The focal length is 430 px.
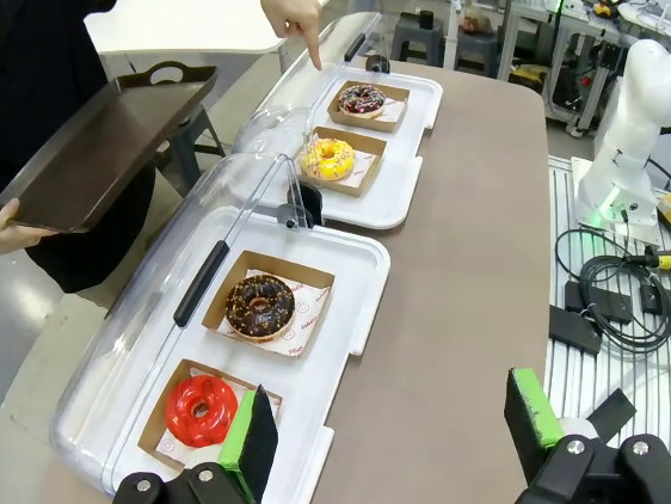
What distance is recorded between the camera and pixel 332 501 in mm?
432

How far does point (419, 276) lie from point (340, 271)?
0.374 feet

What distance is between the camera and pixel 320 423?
0.471m

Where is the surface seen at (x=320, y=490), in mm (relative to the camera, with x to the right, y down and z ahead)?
(-19, 269, 440)

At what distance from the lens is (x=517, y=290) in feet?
1.949

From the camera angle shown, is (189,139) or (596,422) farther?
(189,139)

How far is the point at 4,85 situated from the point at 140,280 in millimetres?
322

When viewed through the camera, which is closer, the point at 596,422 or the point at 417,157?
the point at 596,422

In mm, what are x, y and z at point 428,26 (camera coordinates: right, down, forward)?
(520, -1294, 2221)

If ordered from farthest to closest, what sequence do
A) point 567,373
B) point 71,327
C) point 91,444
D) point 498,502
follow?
point 71,327 > point 567,373 > point 498,502 > point 91,444

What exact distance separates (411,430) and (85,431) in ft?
1.176

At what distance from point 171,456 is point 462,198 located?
1.929 ft

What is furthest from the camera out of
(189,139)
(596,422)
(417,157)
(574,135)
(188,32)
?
(574,135)

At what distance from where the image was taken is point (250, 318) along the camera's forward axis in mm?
545

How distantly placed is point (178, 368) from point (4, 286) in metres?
1.810

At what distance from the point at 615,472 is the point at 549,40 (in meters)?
2.909

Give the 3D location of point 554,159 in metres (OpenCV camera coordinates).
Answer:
(0.554, -0.238, 0.989)

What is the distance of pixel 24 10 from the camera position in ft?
1.291

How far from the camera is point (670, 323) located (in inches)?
25.79

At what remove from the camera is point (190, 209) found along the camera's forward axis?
474mm

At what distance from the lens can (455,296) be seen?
0.592m

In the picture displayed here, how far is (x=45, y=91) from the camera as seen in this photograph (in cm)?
46.8
